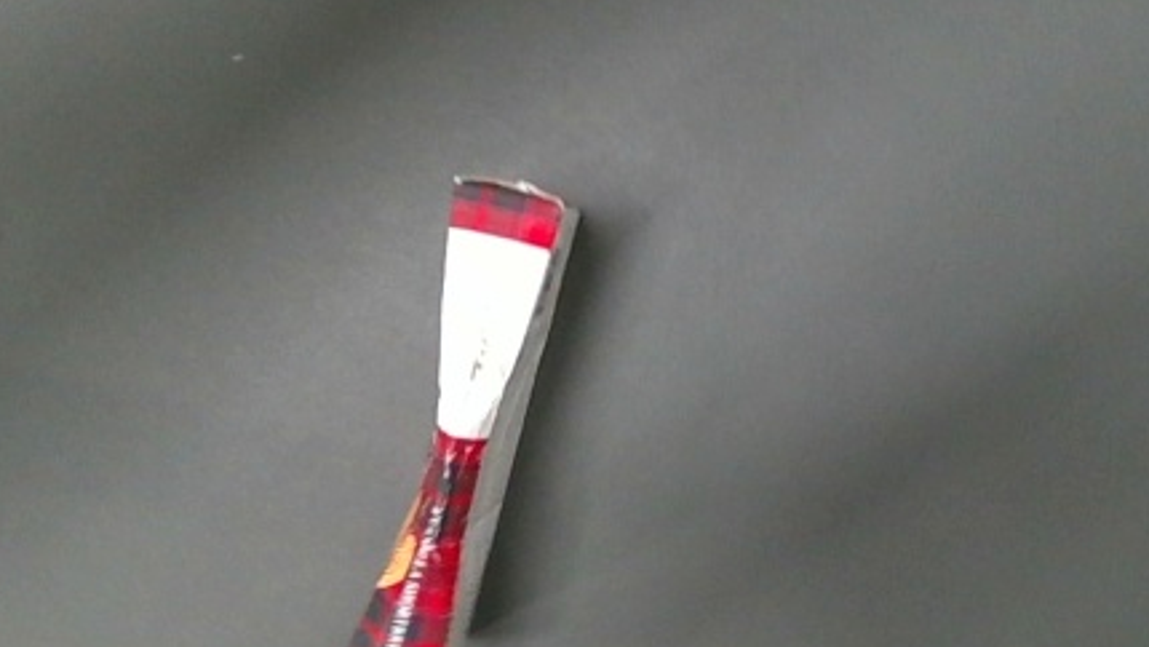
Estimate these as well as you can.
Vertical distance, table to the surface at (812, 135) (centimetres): 0.0
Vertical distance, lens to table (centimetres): 48.0
